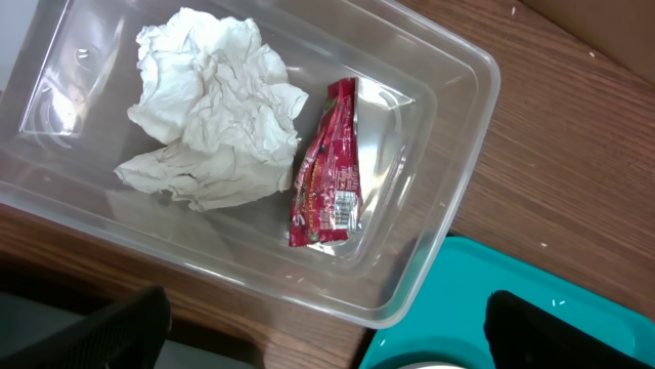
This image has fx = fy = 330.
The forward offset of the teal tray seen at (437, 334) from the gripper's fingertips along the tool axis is 15.7 cm.
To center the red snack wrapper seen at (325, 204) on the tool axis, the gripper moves 0.2 cm left and 6.0 cm down.
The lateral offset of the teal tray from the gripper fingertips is 10.8 cm right.
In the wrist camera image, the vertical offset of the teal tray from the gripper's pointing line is 20.2 cm down.
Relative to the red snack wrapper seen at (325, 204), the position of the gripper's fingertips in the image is lower.
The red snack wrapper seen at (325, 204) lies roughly 17.5 cm from the fingertips.
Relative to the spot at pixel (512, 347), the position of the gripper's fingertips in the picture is higher.
